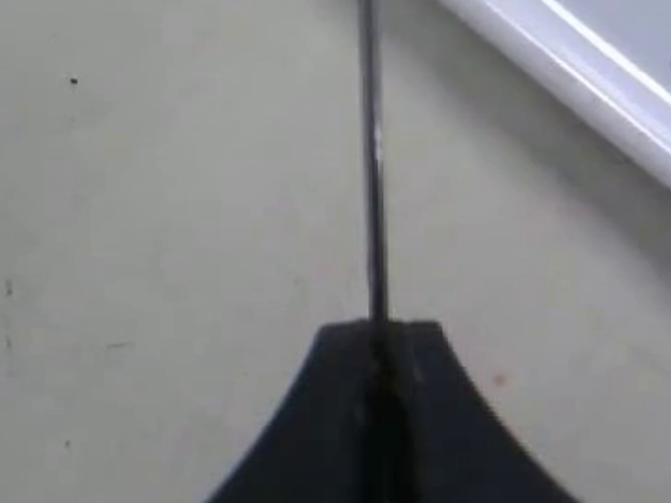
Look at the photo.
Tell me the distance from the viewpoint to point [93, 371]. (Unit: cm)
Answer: The camera is 22.4cm from point [93, 371].
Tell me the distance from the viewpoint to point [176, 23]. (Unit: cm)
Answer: The camera is 22.0cm from point [176, 23].
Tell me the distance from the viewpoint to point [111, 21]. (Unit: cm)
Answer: The camera is 22.2cm from point [111, 21].
